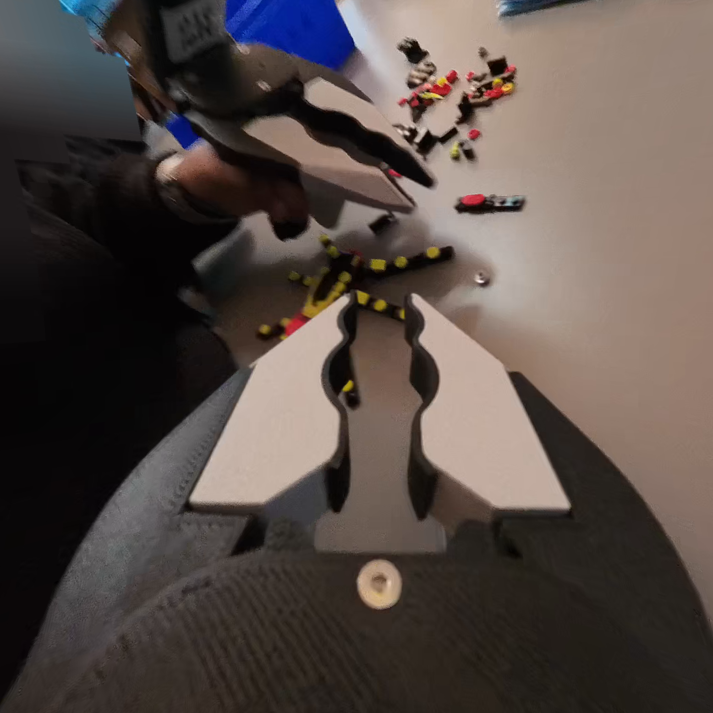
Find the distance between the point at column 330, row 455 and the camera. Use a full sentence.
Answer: In camera coordinates, the point at column 330, row 455 has a depth of 7.4 cm.
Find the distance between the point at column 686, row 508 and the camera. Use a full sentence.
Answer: In camera coordinates, the point at column 686, row 508 has a depth of 12.1 cm.
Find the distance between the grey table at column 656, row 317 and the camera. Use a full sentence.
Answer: In camera coordinates, the grey table at column 656, row 317 has a depth of 14.6 cm.
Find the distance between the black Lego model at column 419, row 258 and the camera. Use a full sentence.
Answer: In camera coordinates, the black Lego model at column 419, row 258 has a depth of 23.9 cm.
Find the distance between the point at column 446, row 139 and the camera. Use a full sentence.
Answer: In camera coordinates, the point at column 446, row 139 has a depth of 28.1 cm.
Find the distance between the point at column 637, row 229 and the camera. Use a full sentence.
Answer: In camera coordinates, the point at column 637, row 229 has a depth of 16.4 cm.
